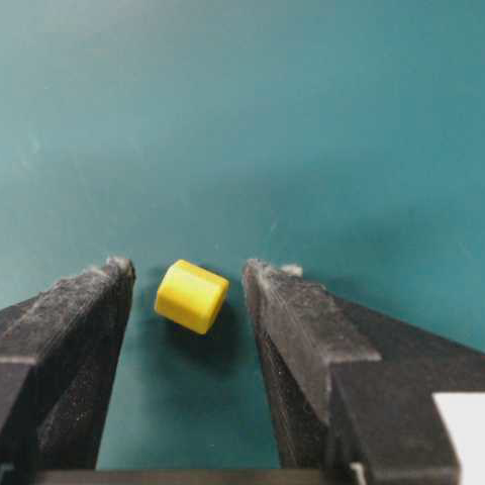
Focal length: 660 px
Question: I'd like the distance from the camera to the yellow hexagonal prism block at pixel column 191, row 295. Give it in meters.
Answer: The camera is 0.162 m from the yellow hexagonal prism block at pixel column 191, row 295.

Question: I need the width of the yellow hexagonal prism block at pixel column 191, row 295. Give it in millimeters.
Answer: roughly 17 mm

